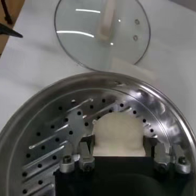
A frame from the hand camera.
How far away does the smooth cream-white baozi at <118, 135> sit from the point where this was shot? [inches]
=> roughly 9.0 in
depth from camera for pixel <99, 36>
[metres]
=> roughly 0.495 m
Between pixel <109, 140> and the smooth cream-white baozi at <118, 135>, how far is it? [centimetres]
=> roughly 1.2 cm
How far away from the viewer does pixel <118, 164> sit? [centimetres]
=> roughly 15.4 cm
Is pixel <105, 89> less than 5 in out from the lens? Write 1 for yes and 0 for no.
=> 0
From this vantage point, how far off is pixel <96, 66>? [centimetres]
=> roughly 49.5 cm
